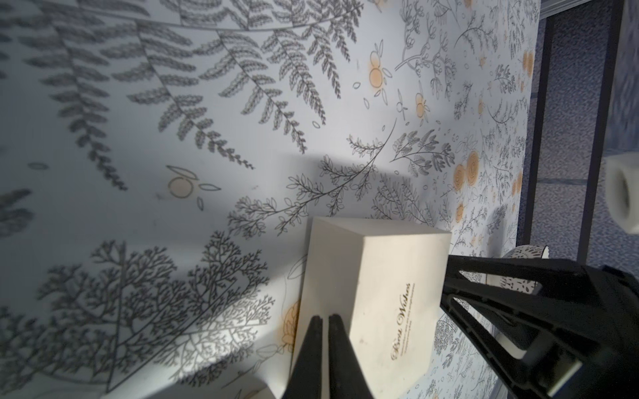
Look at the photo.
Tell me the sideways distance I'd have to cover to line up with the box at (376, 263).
right: 23 millimetres

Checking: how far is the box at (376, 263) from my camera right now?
97 millimetres

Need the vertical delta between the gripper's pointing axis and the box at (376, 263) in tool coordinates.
up: 21 millimetres

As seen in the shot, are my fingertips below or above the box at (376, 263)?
below

